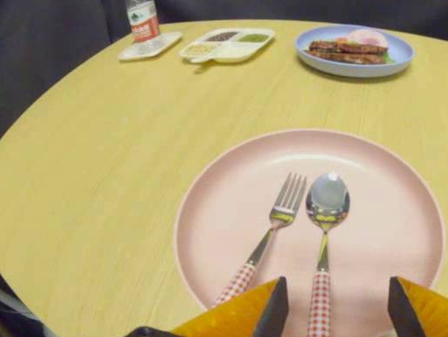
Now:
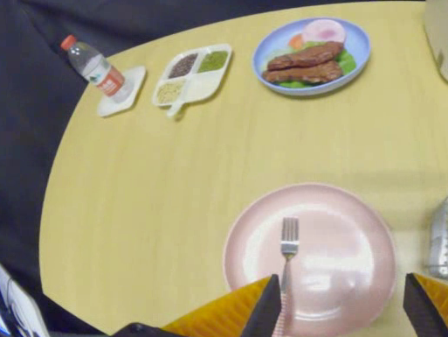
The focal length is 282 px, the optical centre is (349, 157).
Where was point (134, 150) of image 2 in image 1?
[137, 89]
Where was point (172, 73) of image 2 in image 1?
[208, 39]
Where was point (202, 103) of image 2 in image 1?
[230, 64]
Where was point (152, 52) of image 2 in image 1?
[192, 27]
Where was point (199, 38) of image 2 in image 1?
[243, 24]
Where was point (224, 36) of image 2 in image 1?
[269, 26]
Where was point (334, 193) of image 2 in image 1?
[364, 150]
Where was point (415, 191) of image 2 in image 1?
out of view
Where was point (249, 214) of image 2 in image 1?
[245, 152]
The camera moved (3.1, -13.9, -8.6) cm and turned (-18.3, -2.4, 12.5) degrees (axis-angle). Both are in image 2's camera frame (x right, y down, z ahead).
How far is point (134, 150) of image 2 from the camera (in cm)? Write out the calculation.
Same point in image 1: (137, 89)
Lens distortion: too large to triangulate
Estimated depth ~ 39.6 cm
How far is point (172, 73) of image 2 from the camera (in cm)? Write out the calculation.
Same point in image 1: (208, 39)
Lens distortion: too large to triangulate
Estimated depth ~ 45.7 cm
